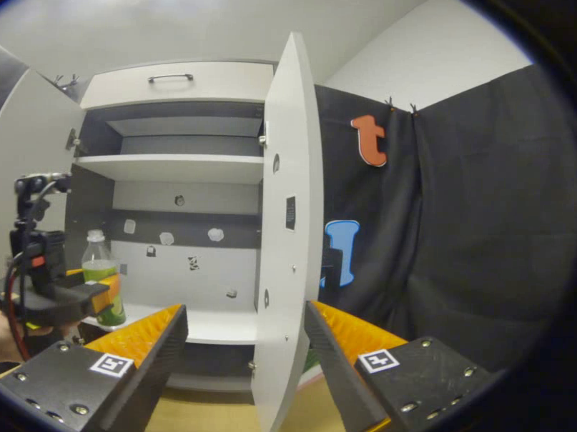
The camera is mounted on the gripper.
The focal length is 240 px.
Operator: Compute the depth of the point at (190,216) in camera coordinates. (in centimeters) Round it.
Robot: 68 cm
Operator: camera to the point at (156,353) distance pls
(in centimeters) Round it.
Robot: 8 cm
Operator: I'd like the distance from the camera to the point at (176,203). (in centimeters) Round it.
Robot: 66 cm
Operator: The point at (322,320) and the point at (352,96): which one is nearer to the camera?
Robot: the point at (322,320)
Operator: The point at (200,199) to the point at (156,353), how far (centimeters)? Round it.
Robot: 66 cm
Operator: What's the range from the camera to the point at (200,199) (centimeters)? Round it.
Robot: 68 cm
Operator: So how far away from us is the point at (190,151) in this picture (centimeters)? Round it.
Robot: 67 cm
